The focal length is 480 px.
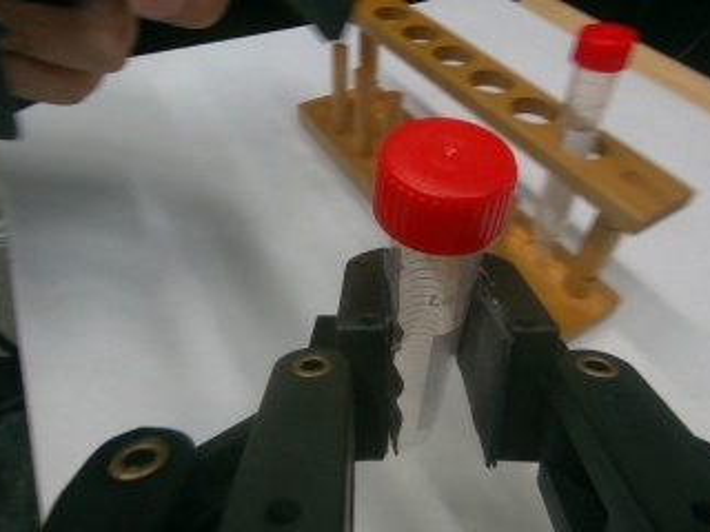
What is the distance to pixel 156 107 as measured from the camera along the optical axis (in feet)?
1.229

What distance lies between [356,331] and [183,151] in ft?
0.997

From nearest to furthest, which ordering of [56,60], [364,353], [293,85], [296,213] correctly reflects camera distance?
[364,353] → [56,60] → [296,213] → [293,85]

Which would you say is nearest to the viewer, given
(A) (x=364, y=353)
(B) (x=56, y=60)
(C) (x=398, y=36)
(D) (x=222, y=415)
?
(A) (x=364, y=353)

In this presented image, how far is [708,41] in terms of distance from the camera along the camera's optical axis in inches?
48.95

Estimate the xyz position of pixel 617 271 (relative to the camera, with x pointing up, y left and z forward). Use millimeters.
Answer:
(-3, -152, 270)

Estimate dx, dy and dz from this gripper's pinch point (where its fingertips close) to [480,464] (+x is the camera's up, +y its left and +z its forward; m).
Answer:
(-0.077, -0.038, 0.088)

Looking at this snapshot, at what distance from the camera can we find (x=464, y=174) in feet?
0.197

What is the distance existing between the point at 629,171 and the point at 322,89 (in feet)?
0.891

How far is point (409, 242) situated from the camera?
0.066 m

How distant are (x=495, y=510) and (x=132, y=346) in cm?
17.9

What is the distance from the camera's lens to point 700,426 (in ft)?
0.688

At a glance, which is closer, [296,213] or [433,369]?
[433,369]

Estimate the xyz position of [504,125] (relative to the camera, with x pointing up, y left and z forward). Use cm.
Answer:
(6.5, -6.9, 21.8)

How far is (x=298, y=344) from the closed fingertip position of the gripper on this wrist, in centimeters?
13.6

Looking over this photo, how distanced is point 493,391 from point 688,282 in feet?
0.825

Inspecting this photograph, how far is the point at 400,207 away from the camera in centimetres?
6.2

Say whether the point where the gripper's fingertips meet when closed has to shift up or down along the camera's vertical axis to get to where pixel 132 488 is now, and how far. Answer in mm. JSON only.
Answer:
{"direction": "down", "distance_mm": 18}

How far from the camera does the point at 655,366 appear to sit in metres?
0.230

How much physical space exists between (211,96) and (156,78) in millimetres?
57

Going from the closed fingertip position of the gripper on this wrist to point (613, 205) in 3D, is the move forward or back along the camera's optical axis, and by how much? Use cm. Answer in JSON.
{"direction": "forward", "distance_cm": 7.0}

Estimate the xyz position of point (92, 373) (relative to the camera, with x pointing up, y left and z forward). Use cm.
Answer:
(-4.9, 12.0, 22.6)

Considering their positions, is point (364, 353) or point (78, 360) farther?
point (78, 360)

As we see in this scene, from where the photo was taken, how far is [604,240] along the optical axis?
20.7cm

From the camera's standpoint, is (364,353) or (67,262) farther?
(67,262)

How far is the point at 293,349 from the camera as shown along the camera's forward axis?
236 mm

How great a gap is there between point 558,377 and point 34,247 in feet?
0.970
